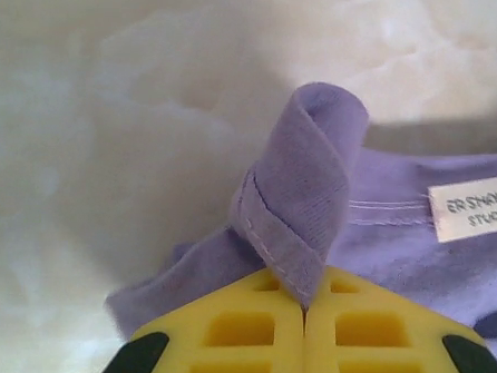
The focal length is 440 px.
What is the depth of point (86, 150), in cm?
11.1
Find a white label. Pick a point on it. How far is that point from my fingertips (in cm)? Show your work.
Where the fingertips would meet: pixel (304, 288), depth: about 9.4 cm
White label: pixel (487, 209), depth: about 13.5 cm
Forward = object depth - fingertip depth = 13.5 - 9.4 = 4.1 cm
Right of the fingertips: about 5.7 cm
Down from the fingertips: about -0.9 cm
Total distance = sqrt(forward^2 + right^2 + down^2) = sqrt(4.1^2 + 5.7^2 + (-0.9)^2) = 7.1 cm
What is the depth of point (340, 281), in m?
0.083
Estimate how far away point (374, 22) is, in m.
0.150
